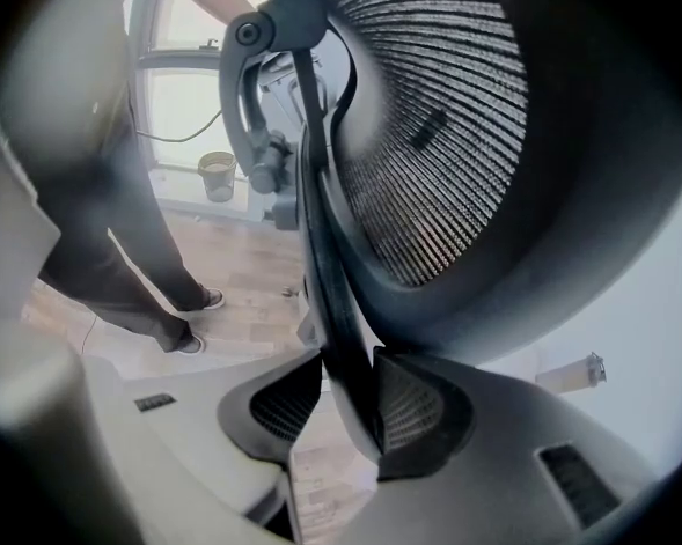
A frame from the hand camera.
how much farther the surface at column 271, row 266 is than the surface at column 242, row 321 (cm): 21.7
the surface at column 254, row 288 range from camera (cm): 99.6
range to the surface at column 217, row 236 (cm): 101.6
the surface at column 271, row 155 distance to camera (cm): 27.3
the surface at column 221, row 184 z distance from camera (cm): 93.2
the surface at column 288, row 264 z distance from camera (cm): 116.8
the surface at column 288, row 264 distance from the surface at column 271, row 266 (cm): 11.9
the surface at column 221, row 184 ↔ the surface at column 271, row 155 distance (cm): 98.6
